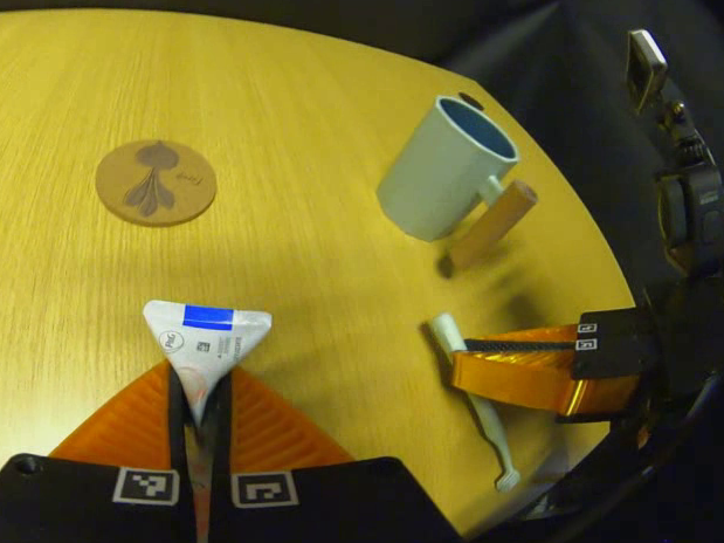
[request] How far is it from the point at [434, 68] over to the point at [385, 210], in mm? Just the number.
[reply] 489
[request] How far would I have to move to get from the point at [441, 295] to the point at [62, 64] in a straight line, in mm? Just the number.
[reply] 388
[request] When you look at this photo, can you tell me which of the two, the point at [138, 323] or the point at [441, 295], is positioned farther away from the camera that took it?
[reply] point at [441, 295]
[request] Which object, the point at [262, 289] or the point at [269, 145], has more distance to the camera?
[reply] point at [269, 145]
[request] Roughly how far is the point at [269, 145] from the point at [138, 323] in the actual scene, in mm? Just the number.
[reply] 174
[request] Depth check: which is nearer the camera, the point at [62, 64] or the point at [434, 68]?
[reply] point at [62, 64]
[request] From the camera, how far is the point at [385, 210], in mm? Just the number.
[reply] 268
